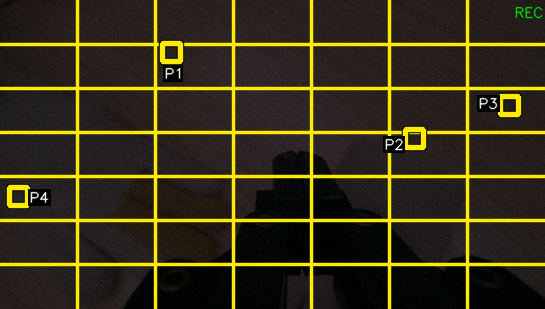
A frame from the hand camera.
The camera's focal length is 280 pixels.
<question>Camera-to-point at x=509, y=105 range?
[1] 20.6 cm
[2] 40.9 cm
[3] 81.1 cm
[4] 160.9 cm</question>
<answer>1</answer>
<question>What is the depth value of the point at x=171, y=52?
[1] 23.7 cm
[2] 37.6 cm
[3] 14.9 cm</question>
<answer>1</answer>
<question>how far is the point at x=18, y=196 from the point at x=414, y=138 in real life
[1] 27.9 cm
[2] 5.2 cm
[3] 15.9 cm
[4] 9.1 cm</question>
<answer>1</answer>
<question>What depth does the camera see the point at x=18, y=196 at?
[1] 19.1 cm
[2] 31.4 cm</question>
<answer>1</answer>
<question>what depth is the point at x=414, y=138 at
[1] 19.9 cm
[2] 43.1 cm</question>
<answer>1</answer>
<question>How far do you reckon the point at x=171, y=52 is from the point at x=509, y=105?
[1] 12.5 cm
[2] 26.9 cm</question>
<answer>2</answer>
